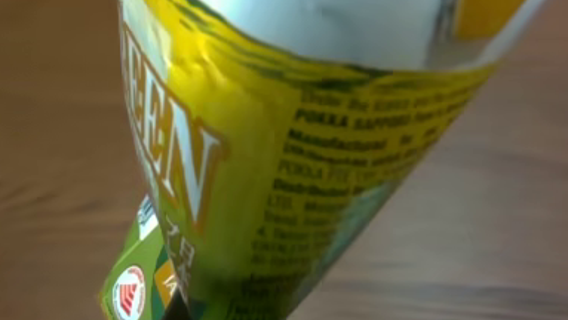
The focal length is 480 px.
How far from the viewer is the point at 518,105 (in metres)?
0.40

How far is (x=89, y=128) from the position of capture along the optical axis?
439 millimetres

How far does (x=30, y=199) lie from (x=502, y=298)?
1.305ft

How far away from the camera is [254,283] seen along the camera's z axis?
0.07 metres

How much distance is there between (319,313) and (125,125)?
9.27 inches

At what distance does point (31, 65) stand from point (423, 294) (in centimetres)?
42.1

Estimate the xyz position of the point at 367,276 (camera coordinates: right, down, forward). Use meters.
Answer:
(0.060, 0.086, 0.377)

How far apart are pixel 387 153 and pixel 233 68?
23mm

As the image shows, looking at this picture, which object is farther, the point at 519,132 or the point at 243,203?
the point at 519,132

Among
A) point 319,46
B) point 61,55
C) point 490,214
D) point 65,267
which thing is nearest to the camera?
point 319,46

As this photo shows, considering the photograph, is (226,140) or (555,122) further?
(555,122)

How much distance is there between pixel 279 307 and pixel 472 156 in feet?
1.15

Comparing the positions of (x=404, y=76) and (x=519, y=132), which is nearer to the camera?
(x=404, y=76)

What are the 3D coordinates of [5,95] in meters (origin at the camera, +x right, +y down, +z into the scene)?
(-0.288, -0.066, 0.462)

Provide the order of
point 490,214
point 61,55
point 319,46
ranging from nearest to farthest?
1. point 319,46
2. point 490,214
3. point 61,55

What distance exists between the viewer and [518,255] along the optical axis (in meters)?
0.37

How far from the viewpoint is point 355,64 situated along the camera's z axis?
0.06 m

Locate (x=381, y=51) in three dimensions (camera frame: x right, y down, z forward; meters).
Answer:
(0.011, -0.013, 0.057)

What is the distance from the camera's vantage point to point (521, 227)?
0.37m

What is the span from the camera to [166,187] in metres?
0.07

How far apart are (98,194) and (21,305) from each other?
0.382 feet

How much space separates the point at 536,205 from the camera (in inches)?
14.78

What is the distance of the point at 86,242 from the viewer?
0.41 m
